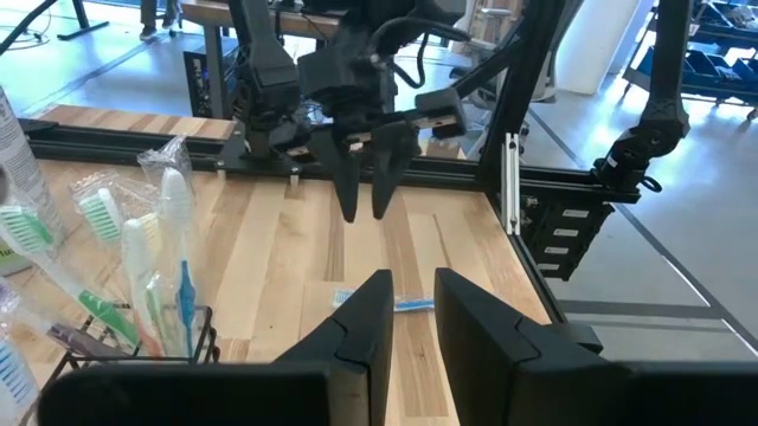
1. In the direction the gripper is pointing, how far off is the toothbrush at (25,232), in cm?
roughly 8.4 cm
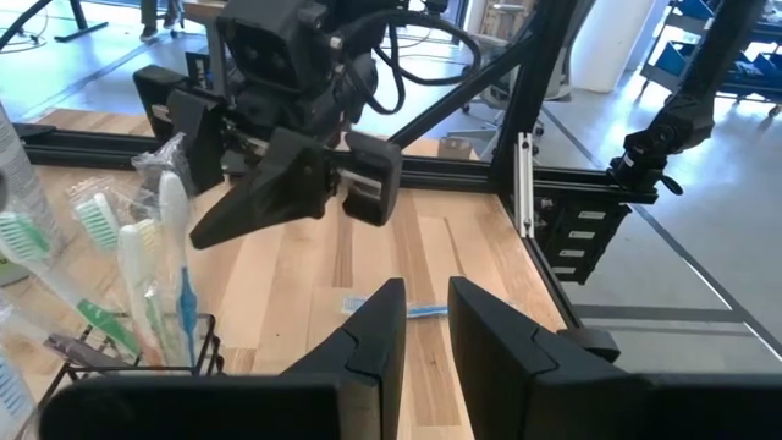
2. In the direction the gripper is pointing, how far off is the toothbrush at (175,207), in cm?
roughly 9.2 cm
